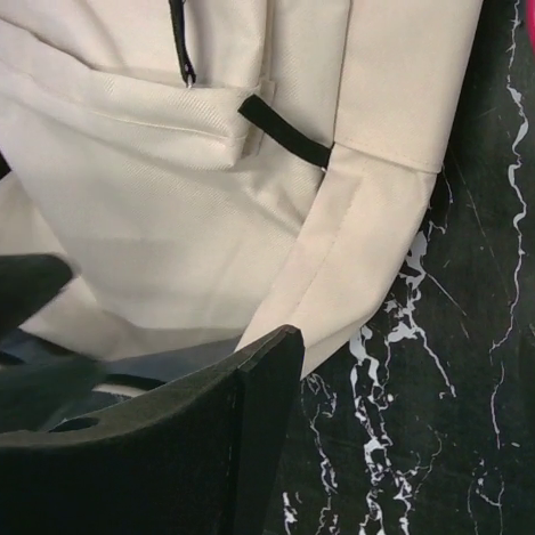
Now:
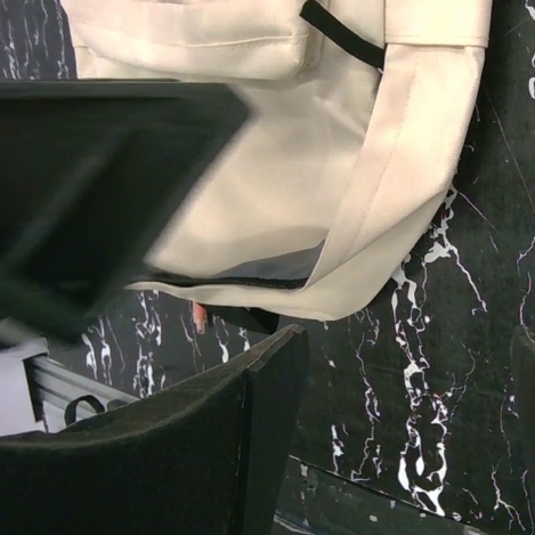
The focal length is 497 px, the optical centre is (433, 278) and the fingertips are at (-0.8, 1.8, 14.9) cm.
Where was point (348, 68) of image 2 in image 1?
[288, 162]
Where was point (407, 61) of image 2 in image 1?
[355, 164]
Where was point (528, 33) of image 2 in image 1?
[509, 117]
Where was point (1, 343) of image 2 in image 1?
out of view
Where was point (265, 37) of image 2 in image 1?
[193, 129]
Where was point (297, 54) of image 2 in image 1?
[231, 156]
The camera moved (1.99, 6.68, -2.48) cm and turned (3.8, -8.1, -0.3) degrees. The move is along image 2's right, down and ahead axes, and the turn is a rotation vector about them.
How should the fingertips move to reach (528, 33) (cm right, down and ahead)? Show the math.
Same point in image 1: (509, 117)
Lens distortion: small
Without the rotation = (509, 117) rotated by (-3.8, 8.1, 0.3) degrees = (582, 149)
Disparity in y = 149 - 33 = 116 px
Pixels from centre = 149 - 278 = -129 px
Depth = (focal length * move down - pixels from centre * move ahead) / disparity = (497 * 6.68 - (-129) * (-2.48)) / 116 = (3319.96 - 319.92) / 116 = 3000.04 / 116 = 25.9 cm
Right of the camera = (x - centre x) * depth / focal length = (528 - 433) * 25.9 / 497 = 5.0 cm
Down from the camera = (y - centre y) * depth / focal length = (33 - 278) * 25.9 / 497 = -12.8 cm
From the fingertips = (right, down, depth) - fingertips = (5.0, -12.8, 25.9) - (-0.8, 1.8, 14.9) = (5.8, -14.6, 11.0) cm
If I closed now, would that point be between the fingertips? no
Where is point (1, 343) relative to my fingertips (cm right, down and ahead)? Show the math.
Same point in image 1: out of view, so can't triangulate
Depth ~ 13.0 cm
Right of the camera ~ -11.5 cm
Down from the camera ~ 1.7 cm
From the fingertips = (right, down, depth) - fingertips = (-11.5, 1.7, 13.0) - (-0.8, 1.8, 14.9) = (-10.7, -0.1, -1.9) cm
If I closed now, would that point be between the fingertips? no
